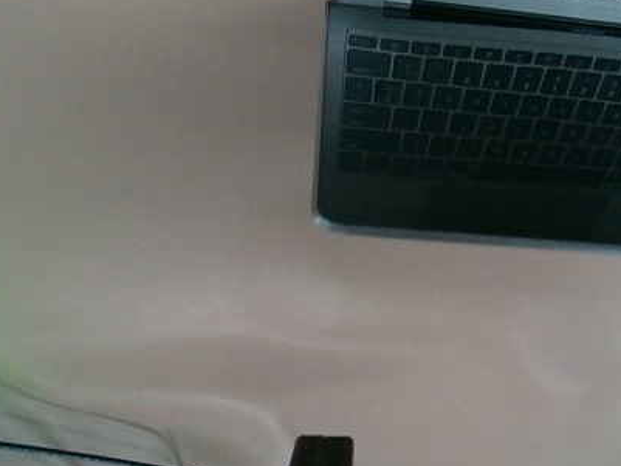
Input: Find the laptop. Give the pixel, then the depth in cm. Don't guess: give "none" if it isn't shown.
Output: <559, 68>, 30.0 centimeters
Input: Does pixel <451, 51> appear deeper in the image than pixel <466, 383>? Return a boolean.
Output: False
